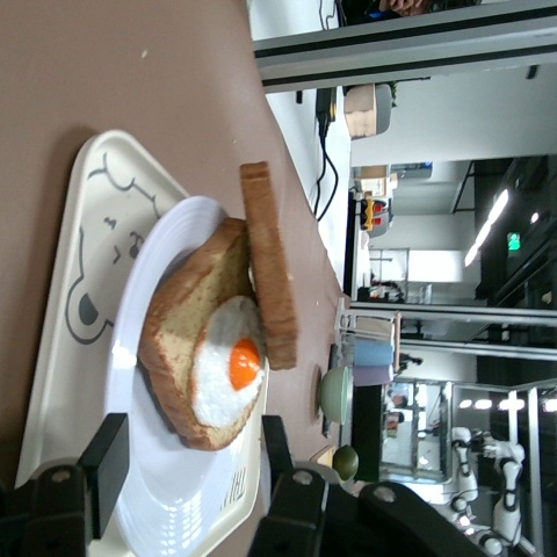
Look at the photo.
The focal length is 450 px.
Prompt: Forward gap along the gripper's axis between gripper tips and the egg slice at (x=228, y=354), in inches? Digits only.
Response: 5

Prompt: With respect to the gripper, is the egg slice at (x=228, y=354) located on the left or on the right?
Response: right

